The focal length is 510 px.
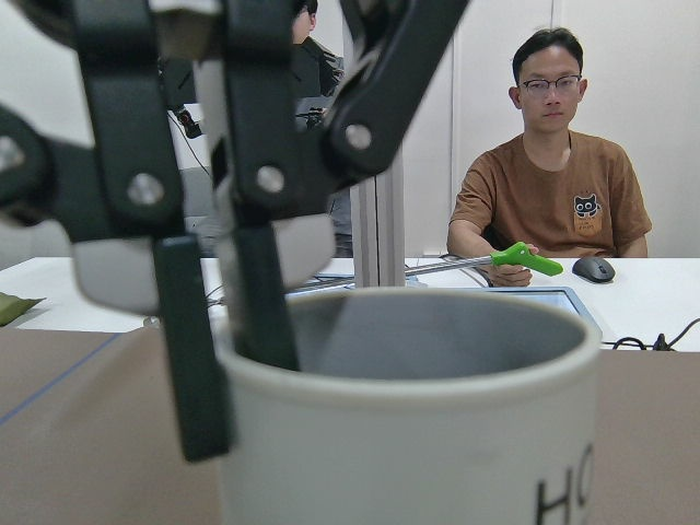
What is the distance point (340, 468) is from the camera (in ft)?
0.30

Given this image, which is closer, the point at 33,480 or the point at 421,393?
the point at 421,393

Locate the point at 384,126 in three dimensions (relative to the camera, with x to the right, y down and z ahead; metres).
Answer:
(0.008, -0.032, 0.122)

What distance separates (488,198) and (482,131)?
1.06 meters

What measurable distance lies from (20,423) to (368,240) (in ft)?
1.43

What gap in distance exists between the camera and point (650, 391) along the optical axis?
21.49 inches

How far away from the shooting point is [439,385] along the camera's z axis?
90 mm

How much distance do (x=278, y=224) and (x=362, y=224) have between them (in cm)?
49.3

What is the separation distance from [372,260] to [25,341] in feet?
1.76

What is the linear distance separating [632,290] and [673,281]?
11.7 centimetres

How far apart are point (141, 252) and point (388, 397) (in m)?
0.06

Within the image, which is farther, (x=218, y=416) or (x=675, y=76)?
(x=675, y=76)

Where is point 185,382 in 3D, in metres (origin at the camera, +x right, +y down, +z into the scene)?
(-0.034, 0.025, 0.102)

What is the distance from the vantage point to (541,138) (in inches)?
55.51

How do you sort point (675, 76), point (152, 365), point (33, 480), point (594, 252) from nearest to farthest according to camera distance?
point (33, 480)
point (152, 365)
point (594, 252)
point (675, 76)

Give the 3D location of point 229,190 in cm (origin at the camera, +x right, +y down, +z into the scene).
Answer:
(-2.7, -1.5, 11.2)

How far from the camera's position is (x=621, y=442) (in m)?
0.47

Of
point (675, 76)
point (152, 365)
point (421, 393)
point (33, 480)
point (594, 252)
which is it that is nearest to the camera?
point (421, 393)

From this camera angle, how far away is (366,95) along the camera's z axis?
119 mm

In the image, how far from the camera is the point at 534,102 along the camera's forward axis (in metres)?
1.35

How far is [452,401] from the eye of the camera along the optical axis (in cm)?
8.9

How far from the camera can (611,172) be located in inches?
56.13

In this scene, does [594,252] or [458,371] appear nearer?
[458,371]
